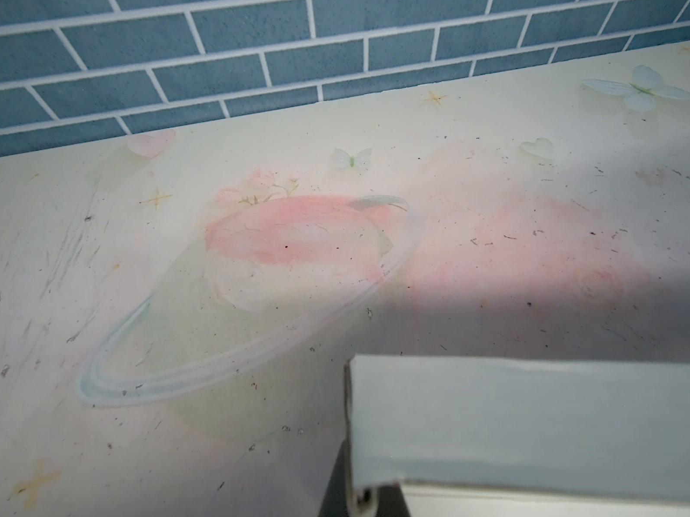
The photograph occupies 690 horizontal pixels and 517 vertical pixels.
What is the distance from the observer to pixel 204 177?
0.320 meters

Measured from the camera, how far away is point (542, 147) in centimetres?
31.1

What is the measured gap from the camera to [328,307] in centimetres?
22.1

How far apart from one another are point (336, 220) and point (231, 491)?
0.198 meters

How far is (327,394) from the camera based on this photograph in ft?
0.605

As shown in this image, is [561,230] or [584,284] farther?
[561,230]

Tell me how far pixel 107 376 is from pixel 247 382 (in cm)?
9.9

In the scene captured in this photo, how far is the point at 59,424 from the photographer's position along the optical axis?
18.9 cm

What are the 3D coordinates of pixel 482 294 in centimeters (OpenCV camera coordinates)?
(10.6, 2.7, 21.7)

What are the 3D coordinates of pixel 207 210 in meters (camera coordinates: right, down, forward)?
(-0.131, -0.041, 0.292)

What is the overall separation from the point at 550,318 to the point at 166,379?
0.271m

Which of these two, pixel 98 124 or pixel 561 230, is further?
pixel 98 124

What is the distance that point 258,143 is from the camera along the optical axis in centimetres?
34.8

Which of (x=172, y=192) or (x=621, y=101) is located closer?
(x=172, y=192)

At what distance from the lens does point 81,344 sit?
0.220m

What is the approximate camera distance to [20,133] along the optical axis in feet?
1.260

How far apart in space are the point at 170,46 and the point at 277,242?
0.259m

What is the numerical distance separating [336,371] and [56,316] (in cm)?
22.3

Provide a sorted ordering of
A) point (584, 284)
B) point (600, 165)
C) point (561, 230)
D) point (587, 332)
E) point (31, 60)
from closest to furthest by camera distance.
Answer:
1. point (587, 332)
2. point (584, 284)
3. point (561, 230)
4. point (600, 165)
5. point (31, 60)

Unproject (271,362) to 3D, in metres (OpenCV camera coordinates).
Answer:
(-0.050, 0.068, 0.200)

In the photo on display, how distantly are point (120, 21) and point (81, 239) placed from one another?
0.213 meters

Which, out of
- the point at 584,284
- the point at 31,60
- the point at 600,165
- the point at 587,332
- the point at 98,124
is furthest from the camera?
the point at 98,124

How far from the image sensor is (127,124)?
1.312ft
